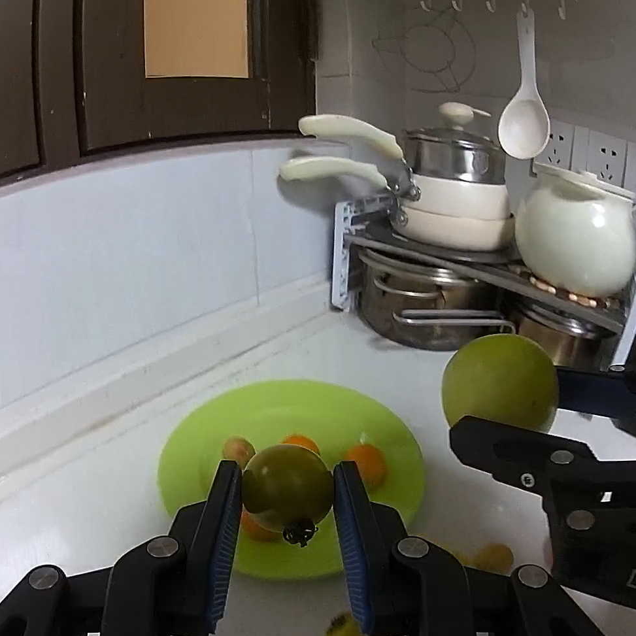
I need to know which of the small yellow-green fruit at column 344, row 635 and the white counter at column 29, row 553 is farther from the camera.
white counter

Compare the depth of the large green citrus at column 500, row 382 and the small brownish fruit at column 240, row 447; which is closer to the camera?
large green citrus

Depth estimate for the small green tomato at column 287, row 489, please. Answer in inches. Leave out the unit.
4.3

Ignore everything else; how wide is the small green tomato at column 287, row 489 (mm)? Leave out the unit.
28

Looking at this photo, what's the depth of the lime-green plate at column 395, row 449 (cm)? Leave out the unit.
33.9

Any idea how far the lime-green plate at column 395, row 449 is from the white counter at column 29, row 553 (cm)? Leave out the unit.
33.0

